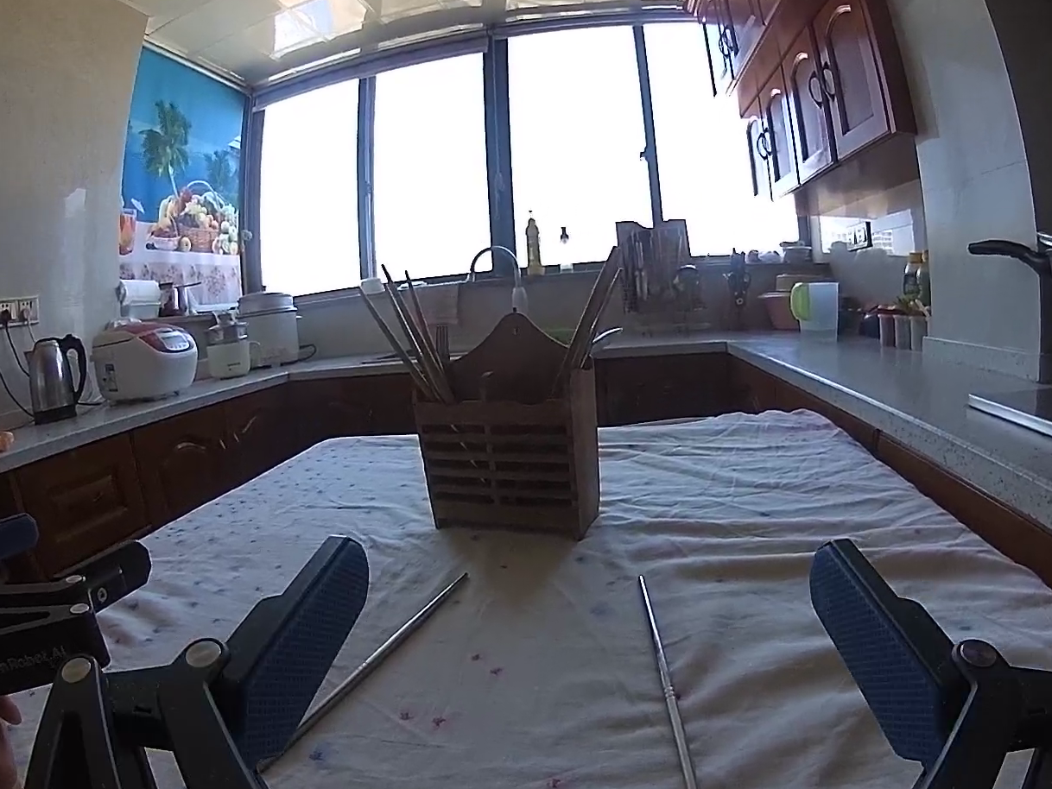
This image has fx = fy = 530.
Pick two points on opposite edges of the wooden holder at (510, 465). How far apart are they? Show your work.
True size ~ 18.5 cm
Edges: (500, 323), (511, 529)
Size in pixels = sqrt((511 - 500)**2 + (529 - 323)**2) = 206 px
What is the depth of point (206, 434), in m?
1.176
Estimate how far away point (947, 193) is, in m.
0.767
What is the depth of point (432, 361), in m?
0.446
